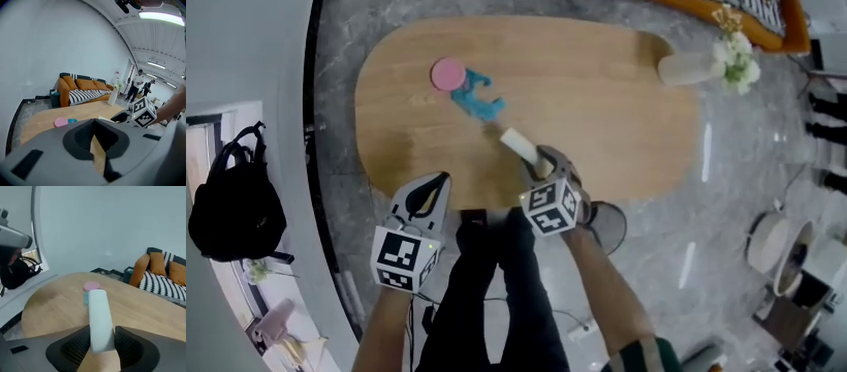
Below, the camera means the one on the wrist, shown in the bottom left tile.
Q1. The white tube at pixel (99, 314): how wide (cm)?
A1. Around 3.4 cm across.

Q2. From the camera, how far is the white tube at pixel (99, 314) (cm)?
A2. About 11.1 cm.

